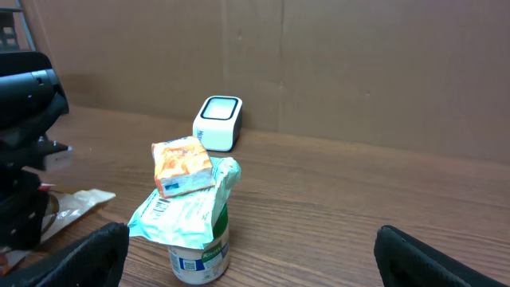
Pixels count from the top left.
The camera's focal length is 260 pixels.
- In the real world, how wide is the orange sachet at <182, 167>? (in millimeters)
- Approximately 52 millimeters
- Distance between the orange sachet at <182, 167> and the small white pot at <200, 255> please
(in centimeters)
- Approximately 8.9 centimeters
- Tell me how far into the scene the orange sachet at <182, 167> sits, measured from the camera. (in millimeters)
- Approximately 244 millimeters
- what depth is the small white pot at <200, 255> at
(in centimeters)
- Approximately 25.1 centimeters
